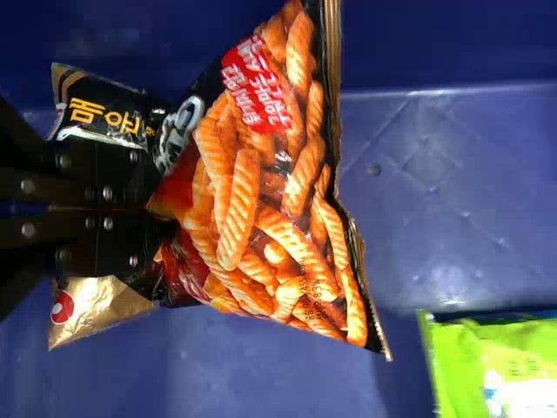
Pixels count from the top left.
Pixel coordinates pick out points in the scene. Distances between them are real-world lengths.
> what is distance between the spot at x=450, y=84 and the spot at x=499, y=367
~17.0 centimetres.
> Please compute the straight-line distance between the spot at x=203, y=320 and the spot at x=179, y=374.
~3.3 centimetres.
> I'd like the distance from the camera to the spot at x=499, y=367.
~15.8 centimetres.
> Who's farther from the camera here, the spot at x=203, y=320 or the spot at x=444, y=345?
The spot at x=203, y=320.
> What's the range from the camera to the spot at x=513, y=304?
~19.7 centimetres.
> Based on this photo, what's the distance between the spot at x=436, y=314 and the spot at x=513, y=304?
~4.5 centimetres.
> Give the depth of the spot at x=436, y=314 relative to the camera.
~19.8 centimetres.
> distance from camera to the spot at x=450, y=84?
~22.4 centimetres.
